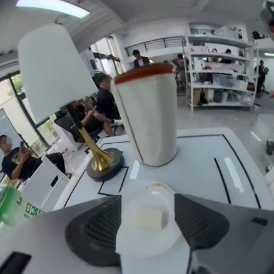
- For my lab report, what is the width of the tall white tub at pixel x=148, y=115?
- 12.0 centimeters
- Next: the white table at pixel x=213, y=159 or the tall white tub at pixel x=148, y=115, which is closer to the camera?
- The tall white tub
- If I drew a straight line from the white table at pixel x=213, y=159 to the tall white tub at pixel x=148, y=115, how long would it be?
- 21.8 centimeters
